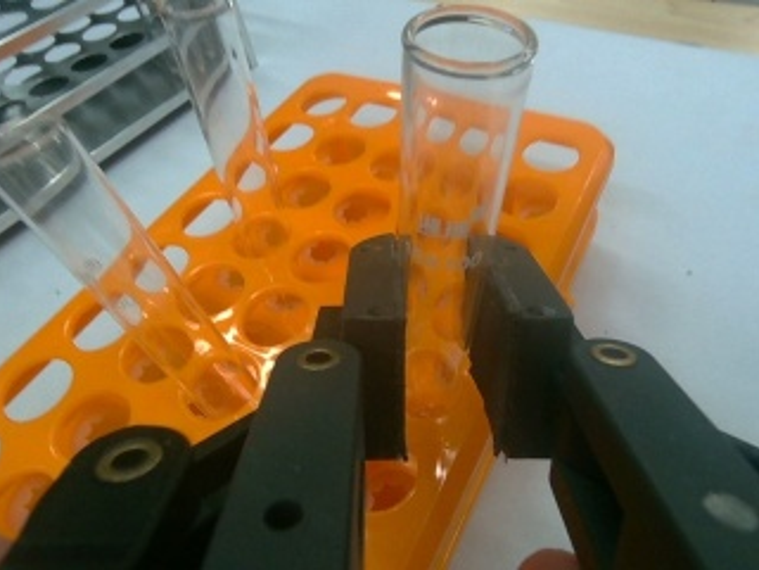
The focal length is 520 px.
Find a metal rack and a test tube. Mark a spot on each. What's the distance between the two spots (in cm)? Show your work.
Metal rack: at (5, 48), depth: about 21.3 cm
Test tube: at (36, 167), depth: about 7.9 cm
Offset across the image: about 13.4 cm
Depth offset = 21.3 - 7.9 = 13.4 cm
Total distance = sqrt(offset across the image^2 + depth offset^2) = sqrt(13.4^2 + 13.4^2) = 19.0 cm
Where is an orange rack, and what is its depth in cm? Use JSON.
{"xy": [79, 385], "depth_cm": 13.1}
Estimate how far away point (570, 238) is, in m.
0.146
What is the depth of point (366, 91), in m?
0.201
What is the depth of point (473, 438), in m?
0.105
